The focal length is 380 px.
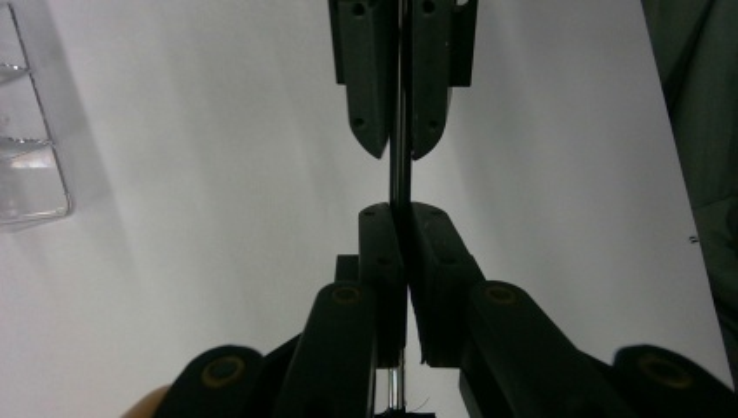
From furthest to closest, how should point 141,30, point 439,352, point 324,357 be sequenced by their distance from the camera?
1. point 141,30
2. point 439,352
3. point 324,357

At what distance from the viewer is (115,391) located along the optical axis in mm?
231

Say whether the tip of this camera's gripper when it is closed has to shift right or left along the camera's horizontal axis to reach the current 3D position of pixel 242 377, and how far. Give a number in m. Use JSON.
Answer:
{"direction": "left", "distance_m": 0.027}

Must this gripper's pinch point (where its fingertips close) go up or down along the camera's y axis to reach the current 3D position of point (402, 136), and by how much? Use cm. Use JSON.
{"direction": "up", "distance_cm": 2.5}

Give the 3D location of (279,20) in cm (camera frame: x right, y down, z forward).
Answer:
(-4.4, -9.2, 18.3)

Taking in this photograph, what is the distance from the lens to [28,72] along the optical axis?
212 mm

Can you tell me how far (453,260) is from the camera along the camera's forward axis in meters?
0.07

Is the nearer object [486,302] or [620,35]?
[486,302]

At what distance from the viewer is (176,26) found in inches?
7.64

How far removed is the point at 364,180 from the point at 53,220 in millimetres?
193

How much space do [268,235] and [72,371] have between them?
0.17 metres

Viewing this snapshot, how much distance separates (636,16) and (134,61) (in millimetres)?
241

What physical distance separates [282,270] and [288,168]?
5.4 cm

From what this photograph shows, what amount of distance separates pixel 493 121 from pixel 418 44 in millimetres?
104

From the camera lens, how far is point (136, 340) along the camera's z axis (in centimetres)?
22.3

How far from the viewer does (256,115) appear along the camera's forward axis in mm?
191

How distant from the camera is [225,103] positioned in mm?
194

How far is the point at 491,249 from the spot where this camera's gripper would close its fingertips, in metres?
0.08

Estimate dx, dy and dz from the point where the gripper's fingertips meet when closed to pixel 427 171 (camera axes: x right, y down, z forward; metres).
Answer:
(0.018, -0.025, 0.064)

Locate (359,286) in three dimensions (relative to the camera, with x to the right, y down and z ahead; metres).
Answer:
(-0.002, 0.014, 0.068)

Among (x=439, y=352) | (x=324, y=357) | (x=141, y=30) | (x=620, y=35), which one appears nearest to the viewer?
(x=324, y=357)

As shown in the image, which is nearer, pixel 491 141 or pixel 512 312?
pixel 512 312

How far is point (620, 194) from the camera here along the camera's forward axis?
6.40 inches

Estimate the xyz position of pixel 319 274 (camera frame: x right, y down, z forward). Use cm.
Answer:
(-2.5, 3.3, 19.5)

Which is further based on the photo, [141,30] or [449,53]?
[141,30]

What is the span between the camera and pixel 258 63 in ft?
0.62

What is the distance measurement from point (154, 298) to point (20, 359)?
11.5 cm
